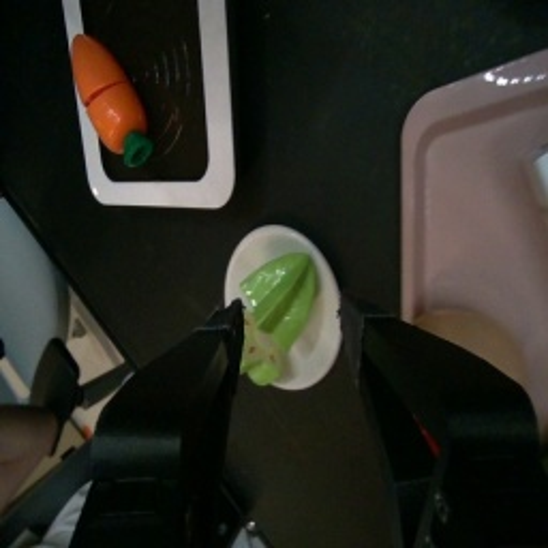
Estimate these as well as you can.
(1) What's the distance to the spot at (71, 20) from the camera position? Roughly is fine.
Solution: Looks like 25 cm.
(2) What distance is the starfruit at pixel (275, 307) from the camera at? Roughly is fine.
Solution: 22 cm, roughly.
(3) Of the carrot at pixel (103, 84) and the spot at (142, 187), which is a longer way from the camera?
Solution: It would be the spot at (142, 187).
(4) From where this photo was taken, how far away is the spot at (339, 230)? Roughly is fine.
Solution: Close to 23 cm.
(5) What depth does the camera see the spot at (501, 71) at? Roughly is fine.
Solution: Depth: 17 cm.
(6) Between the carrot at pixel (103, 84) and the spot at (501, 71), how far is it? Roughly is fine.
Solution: About 23 cm, straight-line.
